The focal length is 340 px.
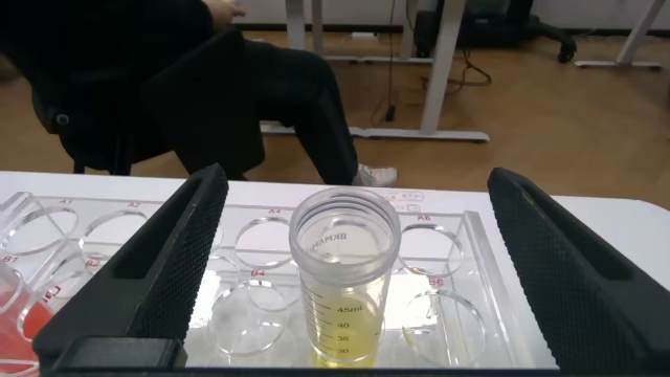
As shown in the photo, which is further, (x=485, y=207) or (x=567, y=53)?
(x=567, y=53)

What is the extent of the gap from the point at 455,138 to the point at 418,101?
43.4cm

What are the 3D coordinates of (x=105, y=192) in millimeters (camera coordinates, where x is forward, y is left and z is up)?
(286, 193, 0)

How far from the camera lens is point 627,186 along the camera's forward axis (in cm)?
135.8

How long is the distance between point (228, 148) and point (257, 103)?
0.425ft

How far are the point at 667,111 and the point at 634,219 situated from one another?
7.362 feet

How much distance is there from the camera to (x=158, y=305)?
3.30 inches

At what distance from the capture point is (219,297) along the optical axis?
0.188 meters

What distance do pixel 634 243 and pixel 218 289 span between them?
0.288 meters

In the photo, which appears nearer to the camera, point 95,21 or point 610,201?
point 610,201

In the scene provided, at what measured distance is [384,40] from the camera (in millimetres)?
2707

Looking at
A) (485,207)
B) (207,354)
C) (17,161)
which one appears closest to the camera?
(207,354)

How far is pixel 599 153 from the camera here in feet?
5.011

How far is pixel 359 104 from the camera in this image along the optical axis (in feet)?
6.163

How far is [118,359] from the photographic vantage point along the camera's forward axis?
76 mm

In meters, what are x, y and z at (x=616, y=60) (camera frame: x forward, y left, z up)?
(2.216, -1.868, 0.871)

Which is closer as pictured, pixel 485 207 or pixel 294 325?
pixel 294 325

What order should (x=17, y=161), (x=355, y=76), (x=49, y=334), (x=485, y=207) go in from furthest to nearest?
(x=355, y=76) → (x=17, y=161) → (x=485, y=207) → (x=49, y=334)

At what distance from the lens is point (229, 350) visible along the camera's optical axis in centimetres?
17.5

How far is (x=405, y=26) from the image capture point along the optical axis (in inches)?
87.94

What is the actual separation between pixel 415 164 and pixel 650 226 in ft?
4.032

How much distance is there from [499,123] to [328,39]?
5.269 ft

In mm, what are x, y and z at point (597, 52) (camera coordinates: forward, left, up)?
(2415, -1901, 1001)
